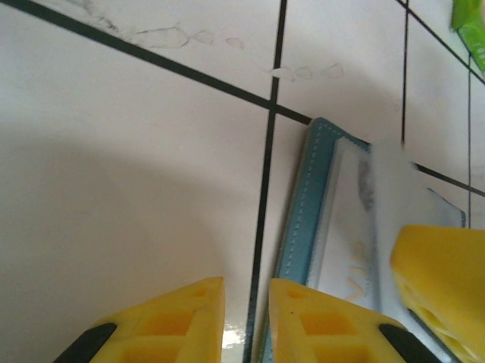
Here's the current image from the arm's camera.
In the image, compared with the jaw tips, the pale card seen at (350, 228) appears higher.
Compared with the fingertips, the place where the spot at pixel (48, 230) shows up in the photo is higher.
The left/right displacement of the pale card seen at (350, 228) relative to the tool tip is 0.05 meters right.
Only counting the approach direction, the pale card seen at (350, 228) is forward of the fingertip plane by 0.04 meters.
